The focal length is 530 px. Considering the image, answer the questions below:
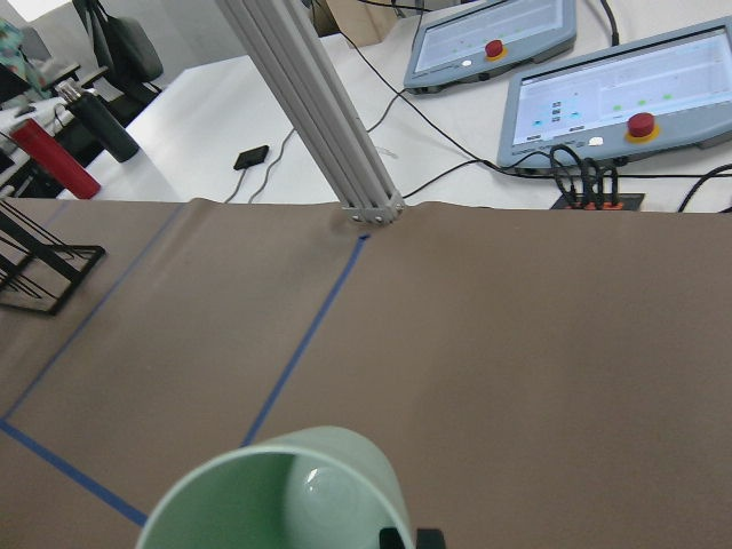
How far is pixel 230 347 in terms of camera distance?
1.694ft

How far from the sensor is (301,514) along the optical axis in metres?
0.205

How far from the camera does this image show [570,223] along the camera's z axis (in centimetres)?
47.7

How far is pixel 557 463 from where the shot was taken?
13.90 inches

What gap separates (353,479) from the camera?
0.207 metres

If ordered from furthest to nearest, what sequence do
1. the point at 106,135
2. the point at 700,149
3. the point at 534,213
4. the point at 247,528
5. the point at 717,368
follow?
the point at 106,135, the point at 700,149, the point at 534,213, the point at 717,368, the point at 247,528

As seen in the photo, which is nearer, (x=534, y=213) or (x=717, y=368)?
(x=717, y=368)

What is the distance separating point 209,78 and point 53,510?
1008 millimetres

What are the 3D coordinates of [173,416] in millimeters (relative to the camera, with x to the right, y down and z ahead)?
(-177, 132, 483)

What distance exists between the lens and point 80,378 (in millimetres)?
558

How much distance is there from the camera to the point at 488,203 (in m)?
0.668

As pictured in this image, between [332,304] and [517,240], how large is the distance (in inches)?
7.21

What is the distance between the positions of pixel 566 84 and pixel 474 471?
23.25 inches

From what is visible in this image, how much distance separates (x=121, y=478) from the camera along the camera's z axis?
45.8 centimetres

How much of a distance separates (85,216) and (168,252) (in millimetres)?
224

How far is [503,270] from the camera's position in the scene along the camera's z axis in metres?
0.467

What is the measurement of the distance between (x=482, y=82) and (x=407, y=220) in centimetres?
41.5

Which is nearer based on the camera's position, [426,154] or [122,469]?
[122,469]

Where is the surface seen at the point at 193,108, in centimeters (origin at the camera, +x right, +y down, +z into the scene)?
(-37.3, -35.6, 114.2)

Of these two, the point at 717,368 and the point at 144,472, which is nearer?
the point at 717,368

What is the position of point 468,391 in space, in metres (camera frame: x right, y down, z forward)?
(0.078, 0.092, 0.406)

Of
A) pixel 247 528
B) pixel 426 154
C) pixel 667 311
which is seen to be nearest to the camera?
pixel 247 528

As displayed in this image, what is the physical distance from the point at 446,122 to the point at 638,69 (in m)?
0.269
